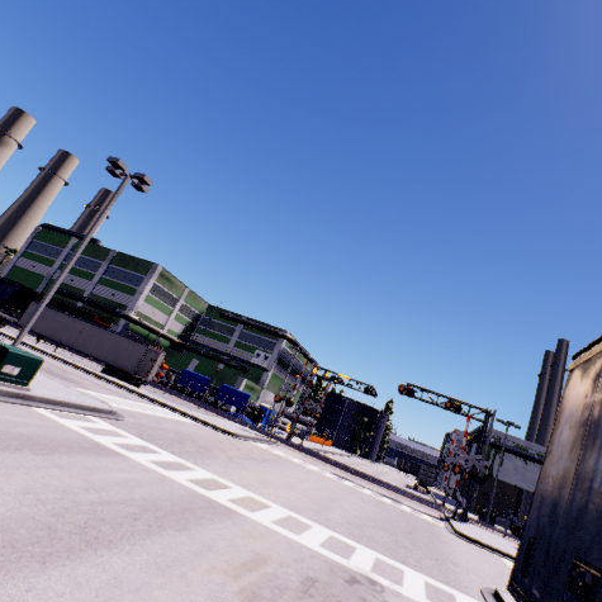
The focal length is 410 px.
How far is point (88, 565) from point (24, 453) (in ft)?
15.1

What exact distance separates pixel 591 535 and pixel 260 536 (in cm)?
814

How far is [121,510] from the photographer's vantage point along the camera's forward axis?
8.09 m

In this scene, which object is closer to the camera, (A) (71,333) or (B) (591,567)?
(B) (591,567)

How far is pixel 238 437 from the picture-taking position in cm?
2965

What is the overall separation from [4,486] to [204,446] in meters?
13.1

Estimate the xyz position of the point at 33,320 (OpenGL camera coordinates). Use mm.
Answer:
(-11255, -746, -18619)

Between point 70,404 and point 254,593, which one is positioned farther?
point 70,404

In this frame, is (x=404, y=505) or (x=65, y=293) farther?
(x=65, y=293)

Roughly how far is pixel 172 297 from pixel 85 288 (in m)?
11.9

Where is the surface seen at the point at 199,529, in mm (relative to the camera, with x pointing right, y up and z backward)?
(-1972, -4556, -8651)

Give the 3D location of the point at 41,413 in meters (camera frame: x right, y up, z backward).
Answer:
(-7.85, -3.41, -13.51)

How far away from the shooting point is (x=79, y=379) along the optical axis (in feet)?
89.3

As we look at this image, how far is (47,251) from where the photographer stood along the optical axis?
6759 cm

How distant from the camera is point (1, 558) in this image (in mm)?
5238

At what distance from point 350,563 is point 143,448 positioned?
775 centimetres

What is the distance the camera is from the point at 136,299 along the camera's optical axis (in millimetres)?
59460

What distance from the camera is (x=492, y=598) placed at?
464 inches

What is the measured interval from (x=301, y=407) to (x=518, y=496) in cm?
2353

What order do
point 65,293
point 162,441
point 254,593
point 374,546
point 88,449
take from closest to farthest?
point 254,593 → point 88,449 → point 374,546 → point 162,441 → point 65,293

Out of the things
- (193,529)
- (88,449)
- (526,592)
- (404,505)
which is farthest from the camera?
(404,505)

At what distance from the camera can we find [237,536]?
29.7ft

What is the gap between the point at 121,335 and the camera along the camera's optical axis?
1532 inches
